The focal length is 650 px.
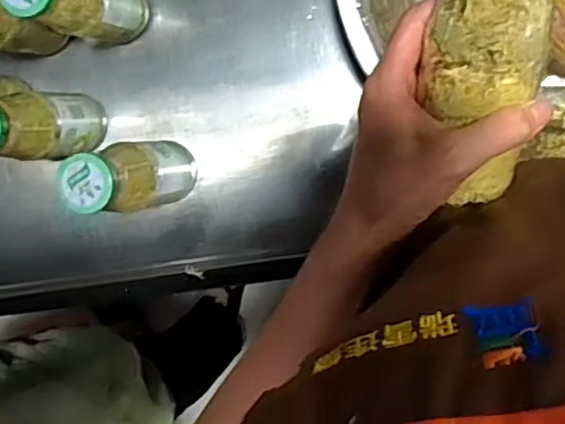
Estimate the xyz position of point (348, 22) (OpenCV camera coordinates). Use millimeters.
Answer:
(55, -159, 529)

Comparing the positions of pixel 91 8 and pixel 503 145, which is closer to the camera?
pixel 503 145

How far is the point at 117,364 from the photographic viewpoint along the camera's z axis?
2.859 feet

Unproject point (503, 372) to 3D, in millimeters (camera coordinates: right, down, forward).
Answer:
(67, 48, 197)

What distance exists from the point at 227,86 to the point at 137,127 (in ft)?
0.362

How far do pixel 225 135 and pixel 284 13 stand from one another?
0.142 meters

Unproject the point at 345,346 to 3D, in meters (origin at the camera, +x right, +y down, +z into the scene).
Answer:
(0.022, 0.045, 0.226)

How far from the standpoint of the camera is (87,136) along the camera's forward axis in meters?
0.668

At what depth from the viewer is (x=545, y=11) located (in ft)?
0.986

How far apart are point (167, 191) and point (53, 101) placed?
13.9cm

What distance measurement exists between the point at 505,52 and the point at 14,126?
0.435 m

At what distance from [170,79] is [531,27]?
1.508ft

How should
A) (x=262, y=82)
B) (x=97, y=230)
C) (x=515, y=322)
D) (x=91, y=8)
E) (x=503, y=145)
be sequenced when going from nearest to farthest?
1. (x=515, y=322)
2. (x=503, y=145)
3. (x=91, y=8)
4. (x=262, y=82)
5. (x=97, y=230)

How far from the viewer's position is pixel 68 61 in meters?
0.719

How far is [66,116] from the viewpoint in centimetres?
64.1

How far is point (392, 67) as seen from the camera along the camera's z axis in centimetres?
34.3

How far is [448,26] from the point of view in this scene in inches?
12.01

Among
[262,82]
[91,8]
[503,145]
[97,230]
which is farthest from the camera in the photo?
[97,230]

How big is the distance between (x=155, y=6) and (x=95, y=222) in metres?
0.243

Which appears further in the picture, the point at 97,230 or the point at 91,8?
the point at 97,230

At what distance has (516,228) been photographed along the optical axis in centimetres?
28.8

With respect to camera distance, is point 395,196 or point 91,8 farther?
point 91,8

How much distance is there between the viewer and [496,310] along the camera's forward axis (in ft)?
0.706
